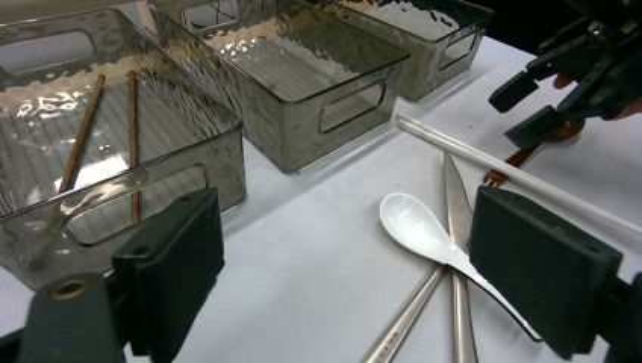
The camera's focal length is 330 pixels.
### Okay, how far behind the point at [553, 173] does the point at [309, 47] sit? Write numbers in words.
nine centimetres

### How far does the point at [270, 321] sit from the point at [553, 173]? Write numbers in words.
thirty-one centimetres

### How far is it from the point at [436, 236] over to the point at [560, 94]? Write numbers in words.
thirty-four centimetres

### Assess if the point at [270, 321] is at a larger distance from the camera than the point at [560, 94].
nope

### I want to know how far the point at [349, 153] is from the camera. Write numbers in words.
thirty-three centimetres

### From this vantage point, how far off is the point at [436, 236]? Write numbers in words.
twenty-five centimetres

